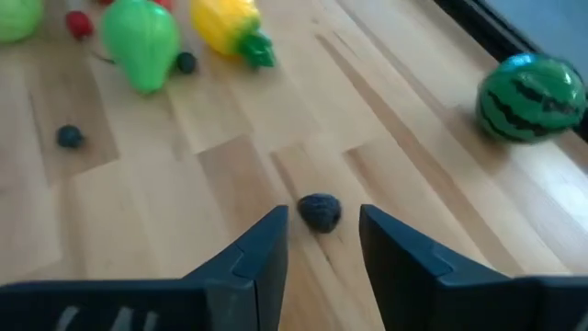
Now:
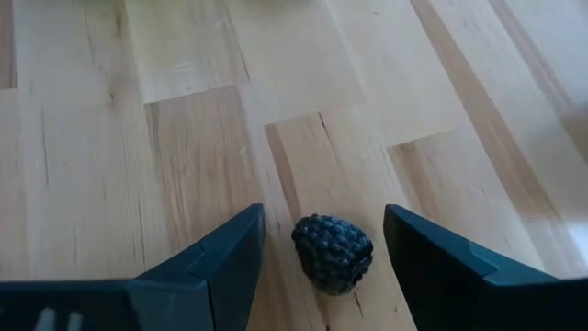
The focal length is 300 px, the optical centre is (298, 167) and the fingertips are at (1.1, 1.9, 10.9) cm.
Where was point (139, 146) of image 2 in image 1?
[199, 179]
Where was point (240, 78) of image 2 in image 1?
[248, 130]
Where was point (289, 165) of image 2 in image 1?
[288, 172]
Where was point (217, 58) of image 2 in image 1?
[232, 121]
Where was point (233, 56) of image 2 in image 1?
[241, 118]
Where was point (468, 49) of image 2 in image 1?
[379, 89]
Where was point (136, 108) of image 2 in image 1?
[191, 157]
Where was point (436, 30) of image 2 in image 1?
[358, 82]
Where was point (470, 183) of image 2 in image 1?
[396, 169]
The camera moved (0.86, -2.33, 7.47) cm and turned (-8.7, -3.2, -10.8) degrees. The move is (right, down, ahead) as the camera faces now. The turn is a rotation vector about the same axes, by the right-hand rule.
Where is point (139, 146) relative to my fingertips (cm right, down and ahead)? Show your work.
Same point in image 1: (199, 179)
Lens distortion: small
Corrected for the turn = (199, 179) rotated by (8.7, 3.2, 10.8) degrees = (220, 117)
Parallax in x = 220 - 139 = 81 px
Pixels from centre = 220 - 298 = -78 px
Depth = (focal length * move right - pixels from centre * move ahead) / parallax = (300 * 0.86 - (-78) * 7.47) / 81 = (258 - (-582.66)) / 81 = 840.66 / 81 = 10.4 cm
Right of the camera = (x - centre x) * depth / focal length = (139 - 298) * 10.4 / 300 = -5.5 cm
Down from the camera = (y - centre y) * depth / focal length = (146 - 167) * 10.4 / 300 = -0.7 cm
From the fingertips = (right, down, depth) - fingertips = (-5.5, -0.7, 10.4) - (1.1, 1.9, 10.9) = (-6.6, -2.6, -0.5) cm
If I closed now, would that point be between the fingertips? no
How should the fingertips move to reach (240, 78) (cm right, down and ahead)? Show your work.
Same point in image 1: (248, 130)
Lens distortion: small
Corrected for the turn = (248, 130) rotated by (8.7, 3.2, 10.8) degrees = (276, 76)
Parallax in x = 276 - 240 = 36 px
Pixels from centre = 276 - 298 = -22 px
Depth = (focal length * move right - pixels from centre * move ahead) / parallax = (300 * 0.86 - (-22) * 7.47) / 36 = (258 - (-164.34)) / 36 = 422.34 / 36 = 11.7 cm
Right of the camera = (x - centre x) * depth / focal length = (240 - 298) * 11.7 / 300 = -2.3 cm
Down from the camera = (y - centre y) * depth / focal length = (78 - 167) * 11.7 / 300 = -3.5 cm
From the fingertips = (right, down, depth) - fingertips = (-2.3, -3.5, 11.7) - (1.1, 1.9, 10.9) = (-3.4, -5.4, 0.8) cm
If I closed now, would that point be between the fingertips? no
